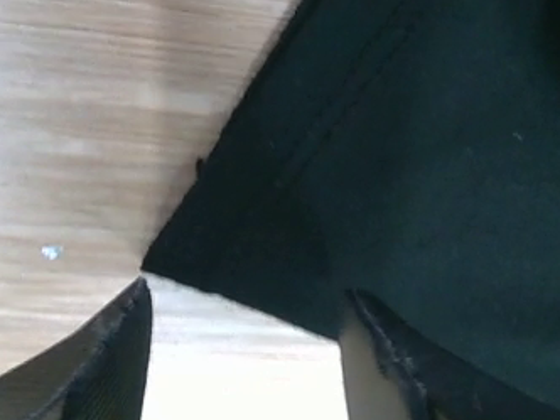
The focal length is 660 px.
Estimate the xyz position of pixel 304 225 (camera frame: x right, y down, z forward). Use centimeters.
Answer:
(0.6, 0.4, 15.8)

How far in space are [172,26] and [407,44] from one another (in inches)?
1.94

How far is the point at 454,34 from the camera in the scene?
0.141 meters

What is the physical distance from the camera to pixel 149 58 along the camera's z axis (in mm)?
135

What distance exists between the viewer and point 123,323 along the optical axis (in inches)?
4.51

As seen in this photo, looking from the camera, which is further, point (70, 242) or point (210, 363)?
point (210, 363)

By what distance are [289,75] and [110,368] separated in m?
0.073

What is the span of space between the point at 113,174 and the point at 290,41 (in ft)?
0.157

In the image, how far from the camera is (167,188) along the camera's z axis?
14.9cm

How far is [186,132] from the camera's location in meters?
0.143

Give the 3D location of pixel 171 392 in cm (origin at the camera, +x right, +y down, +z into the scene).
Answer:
(-2.9, 4.9, 17.6)

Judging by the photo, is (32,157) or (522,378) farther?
(522,378)

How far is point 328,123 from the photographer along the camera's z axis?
0.147 meters

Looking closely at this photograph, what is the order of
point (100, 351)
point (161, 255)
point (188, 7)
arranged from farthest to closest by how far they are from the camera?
point (161, 255)
point (188, 7)
point (100, 351)

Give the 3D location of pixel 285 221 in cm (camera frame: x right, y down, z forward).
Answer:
(0.1, 0.3, 15.7)

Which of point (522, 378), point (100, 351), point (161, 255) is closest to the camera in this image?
point (100, 351)

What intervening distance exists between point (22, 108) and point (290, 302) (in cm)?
7.9

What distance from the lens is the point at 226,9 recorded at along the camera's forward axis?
0.435 ft

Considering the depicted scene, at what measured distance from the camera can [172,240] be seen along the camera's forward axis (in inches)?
6.09

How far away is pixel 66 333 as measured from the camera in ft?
0.532

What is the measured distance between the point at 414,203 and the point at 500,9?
1.85 inches

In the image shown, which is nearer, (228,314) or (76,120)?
(76,120)
